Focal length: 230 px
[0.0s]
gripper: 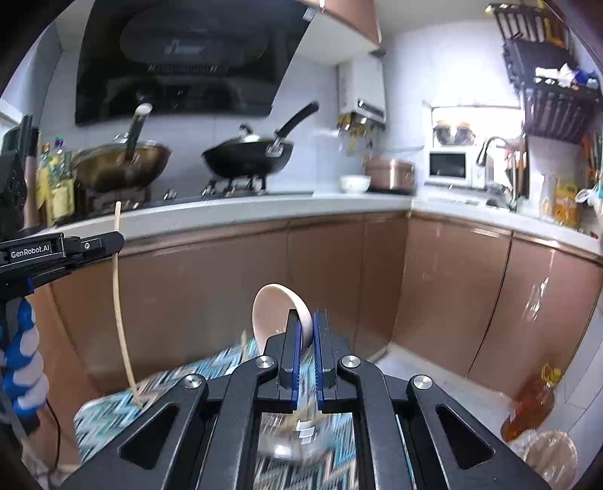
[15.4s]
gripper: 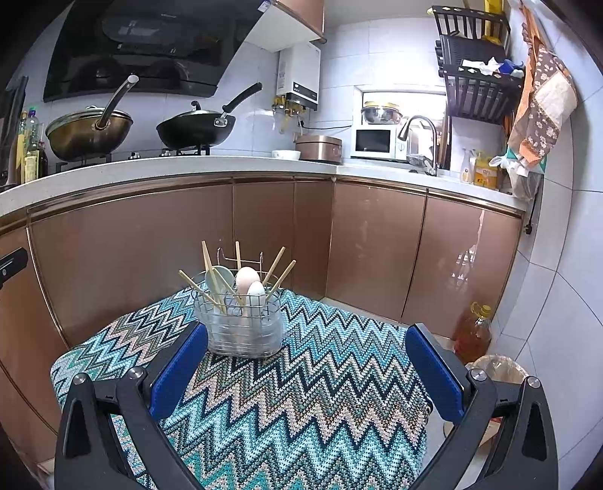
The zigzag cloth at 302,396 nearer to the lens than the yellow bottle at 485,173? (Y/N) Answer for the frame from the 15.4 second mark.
Y
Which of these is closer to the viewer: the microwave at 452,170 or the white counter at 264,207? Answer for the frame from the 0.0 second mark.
the white counter
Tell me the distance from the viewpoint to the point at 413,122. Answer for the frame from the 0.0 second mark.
125.6 cm
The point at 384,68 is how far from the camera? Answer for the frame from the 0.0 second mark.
126.8 cm
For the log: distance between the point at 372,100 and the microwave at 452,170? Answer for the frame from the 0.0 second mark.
67.1 cm
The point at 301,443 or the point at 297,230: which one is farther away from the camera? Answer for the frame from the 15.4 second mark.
the point at 297,230
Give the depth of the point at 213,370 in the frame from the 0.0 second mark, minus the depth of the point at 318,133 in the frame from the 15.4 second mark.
-116.5 cm
